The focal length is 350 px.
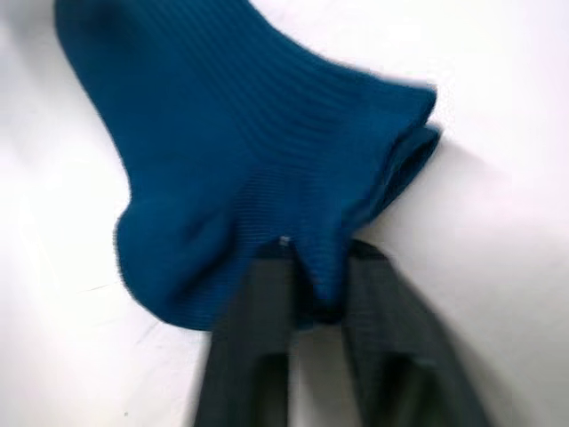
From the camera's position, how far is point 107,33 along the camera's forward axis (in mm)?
153

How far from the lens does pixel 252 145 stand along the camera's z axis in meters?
0.12

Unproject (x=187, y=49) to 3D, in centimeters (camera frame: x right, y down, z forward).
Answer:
(-3.8, -6.6, 14.0)

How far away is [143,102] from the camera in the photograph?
139mm

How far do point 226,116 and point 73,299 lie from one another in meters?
0.09

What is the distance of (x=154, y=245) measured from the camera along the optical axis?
0.10 m

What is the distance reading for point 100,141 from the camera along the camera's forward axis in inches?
6.03

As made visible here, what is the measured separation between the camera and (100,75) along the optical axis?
0.489 feet

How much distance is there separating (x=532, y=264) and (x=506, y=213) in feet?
0.05

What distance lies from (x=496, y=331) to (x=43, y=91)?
0.22m

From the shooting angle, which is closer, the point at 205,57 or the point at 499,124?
the point at 499,124

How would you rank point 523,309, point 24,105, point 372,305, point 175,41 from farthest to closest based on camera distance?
point 24,105 → point 175,41 → point 523,309 → point 372,305

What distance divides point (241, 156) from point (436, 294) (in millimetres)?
73

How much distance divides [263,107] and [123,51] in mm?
76

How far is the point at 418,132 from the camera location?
3.71 inches

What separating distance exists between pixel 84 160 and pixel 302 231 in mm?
112

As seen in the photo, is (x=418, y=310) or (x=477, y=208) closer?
(x=418, y=310)

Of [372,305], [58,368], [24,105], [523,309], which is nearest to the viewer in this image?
[372,305]

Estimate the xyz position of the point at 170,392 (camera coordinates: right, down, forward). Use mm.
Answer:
(-34, 54, 104)

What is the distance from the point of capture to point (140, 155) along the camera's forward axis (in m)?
0.13

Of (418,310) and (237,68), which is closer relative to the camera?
(418,310)

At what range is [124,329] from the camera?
4.50 inches

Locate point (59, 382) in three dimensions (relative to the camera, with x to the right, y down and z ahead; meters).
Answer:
(-0.074, 0.056, 0.115)
